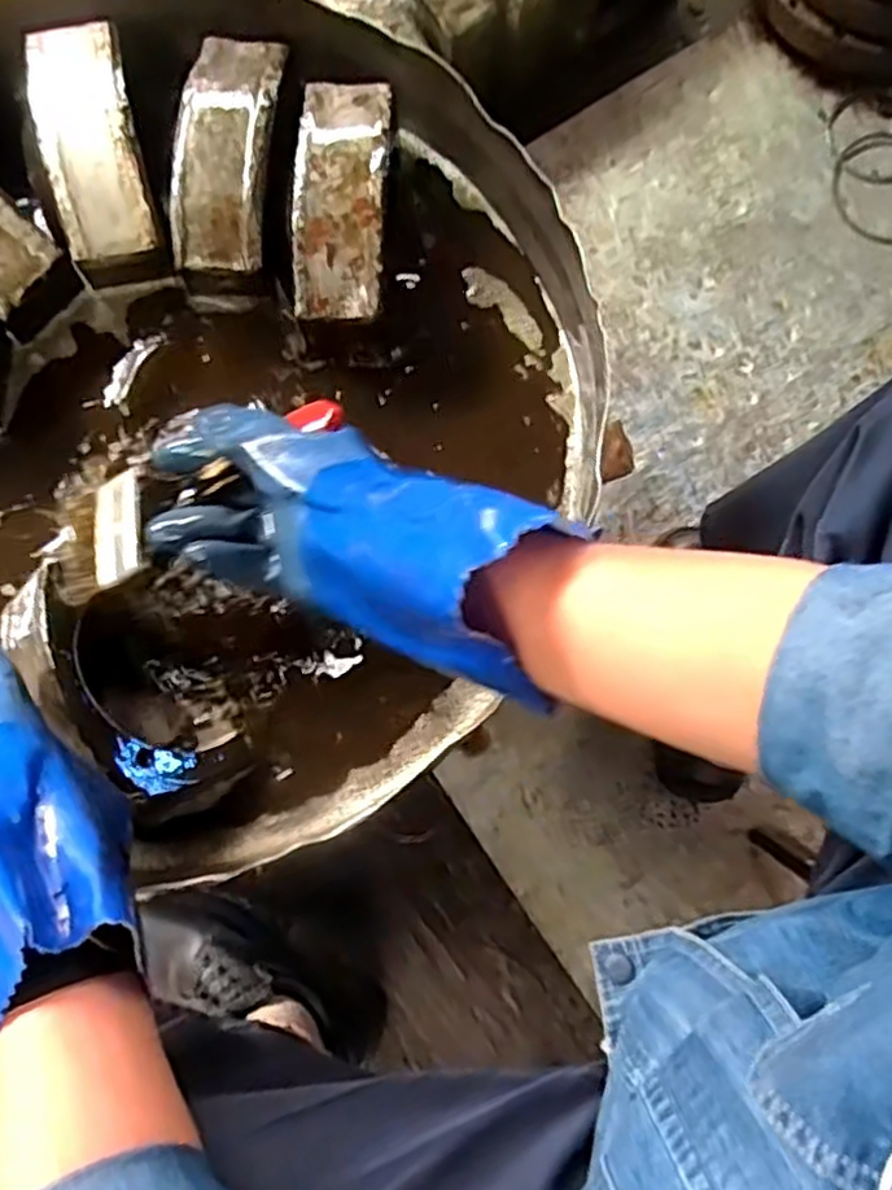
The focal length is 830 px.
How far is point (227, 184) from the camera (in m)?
0.539
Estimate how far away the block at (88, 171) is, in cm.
56.4
